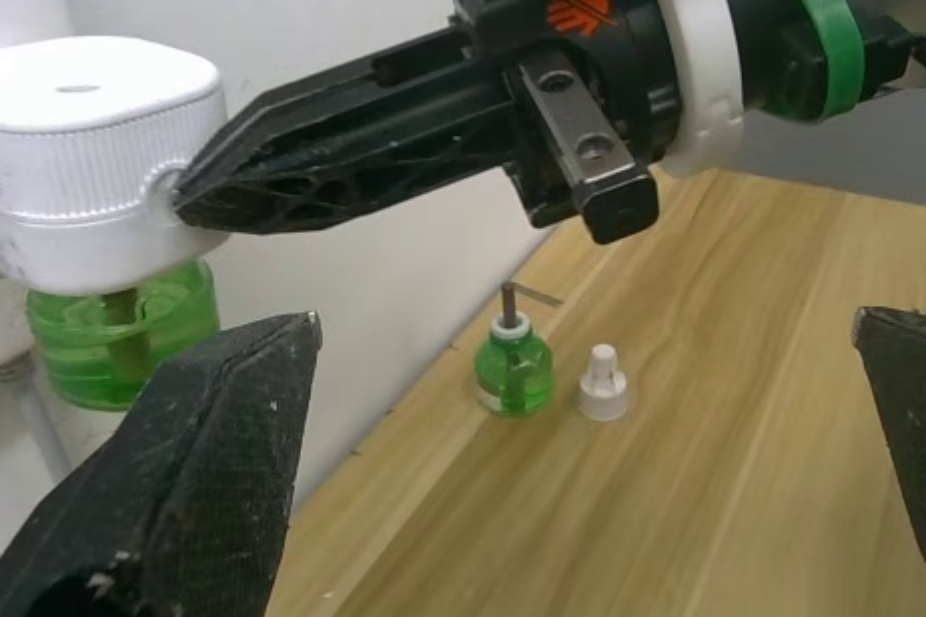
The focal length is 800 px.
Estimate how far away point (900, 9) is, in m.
0.169
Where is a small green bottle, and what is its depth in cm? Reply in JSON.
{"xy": [516, 365], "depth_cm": 43.4}
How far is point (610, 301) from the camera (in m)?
0.527
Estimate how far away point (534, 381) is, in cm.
43.9
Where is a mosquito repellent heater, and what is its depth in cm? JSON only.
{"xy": [71, 149], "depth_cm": 15.7}
